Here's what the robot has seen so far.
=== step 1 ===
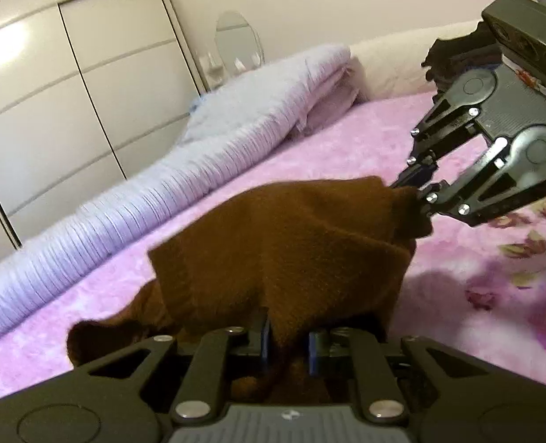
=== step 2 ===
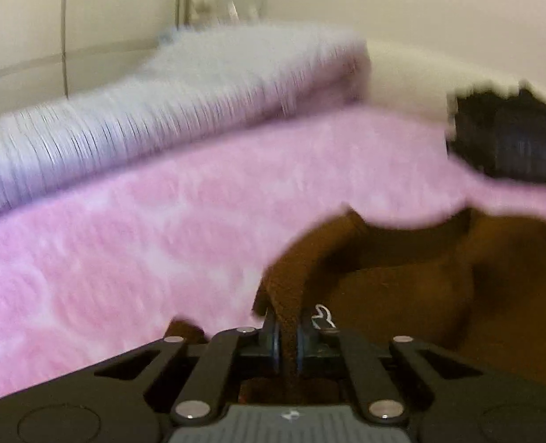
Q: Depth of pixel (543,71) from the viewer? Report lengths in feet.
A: 2.7
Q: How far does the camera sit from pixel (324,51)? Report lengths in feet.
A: 2.9
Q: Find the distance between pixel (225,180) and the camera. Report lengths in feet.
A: 1.8
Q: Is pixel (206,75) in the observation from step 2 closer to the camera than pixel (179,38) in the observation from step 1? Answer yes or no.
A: yes
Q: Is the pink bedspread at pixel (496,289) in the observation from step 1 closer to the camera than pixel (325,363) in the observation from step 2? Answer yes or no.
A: no
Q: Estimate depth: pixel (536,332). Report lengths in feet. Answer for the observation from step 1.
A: 0.6
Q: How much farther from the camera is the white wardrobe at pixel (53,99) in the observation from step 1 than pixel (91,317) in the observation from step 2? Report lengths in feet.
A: 4.4
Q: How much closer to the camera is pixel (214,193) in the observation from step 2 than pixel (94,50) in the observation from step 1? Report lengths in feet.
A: 4.0
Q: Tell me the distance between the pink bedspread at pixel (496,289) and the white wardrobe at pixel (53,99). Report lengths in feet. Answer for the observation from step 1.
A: 7.3
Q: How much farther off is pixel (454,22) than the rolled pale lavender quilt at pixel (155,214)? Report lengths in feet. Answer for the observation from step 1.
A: 0.8
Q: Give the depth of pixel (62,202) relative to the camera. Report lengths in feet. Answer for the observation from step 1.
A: 5.7
